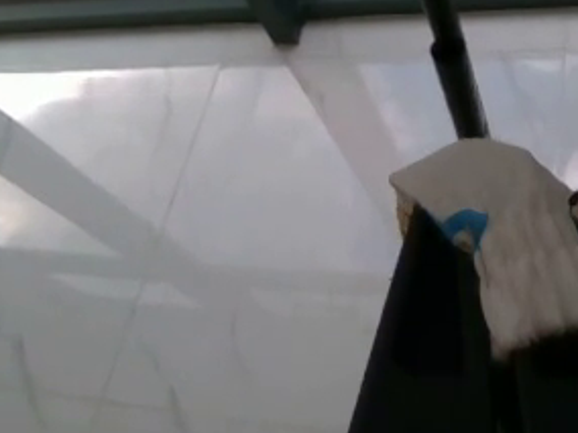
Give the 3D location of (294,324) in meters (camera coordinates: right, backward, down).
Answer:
(0.015, -1.304, 0.206)

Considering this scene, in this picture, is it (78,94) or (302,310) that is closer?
(302,310)

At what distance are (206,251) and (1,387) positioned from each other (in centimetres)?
47.8

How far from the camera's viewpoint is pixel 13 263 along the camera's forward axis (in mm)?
1631

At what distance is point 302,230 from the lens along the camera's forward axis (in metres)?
1.385

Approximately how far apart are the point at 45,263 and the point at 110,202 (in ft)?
0.621

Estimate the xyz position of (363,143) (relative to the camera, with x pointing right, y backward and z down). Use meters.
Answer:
(0.162, -1.415, -0.158)

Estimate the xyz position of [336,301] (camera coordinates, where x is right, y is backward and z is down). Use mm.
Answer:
(96, -1288, 163)

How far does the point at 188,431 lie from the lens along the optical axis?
1.281m

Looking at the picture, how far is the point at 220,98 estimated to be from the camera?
1.627 meters

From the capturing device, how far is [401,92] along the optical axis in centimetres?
143.2

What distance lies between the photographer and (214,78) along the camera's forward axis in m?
1.660

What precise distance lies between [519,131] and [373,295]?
0.445 meters

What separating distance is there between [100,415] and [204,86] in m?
0.772

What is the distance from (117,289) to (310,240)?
432 mm

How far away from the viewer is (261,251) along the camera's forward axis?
140.5 cm

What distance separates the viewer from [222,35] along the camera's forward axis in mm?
1706

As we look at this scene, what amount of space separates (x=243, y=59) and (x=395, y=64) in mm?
393

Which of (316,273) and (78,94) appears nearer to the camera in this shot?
(316,273)

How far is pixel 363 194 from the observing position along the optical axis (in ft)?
4.479
